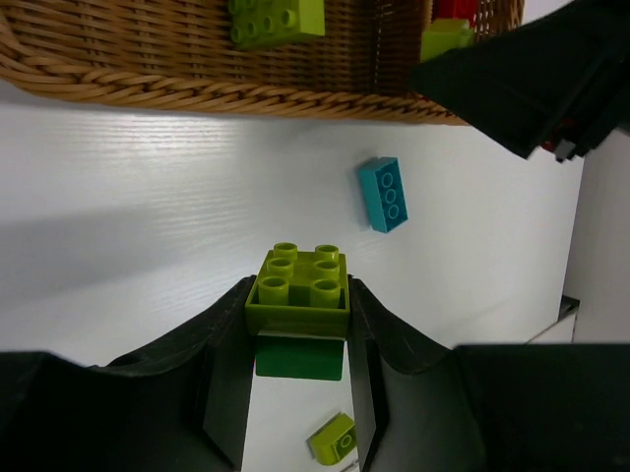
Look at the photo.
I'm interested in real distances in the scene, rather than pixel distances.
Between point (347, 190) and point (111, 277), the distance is 20.2 cm.
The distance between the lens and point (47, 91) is 16.0 cm.
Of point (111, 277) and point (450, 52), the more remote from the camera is point (111, 277).
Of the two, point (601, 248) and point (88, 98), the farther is point (601, 248).
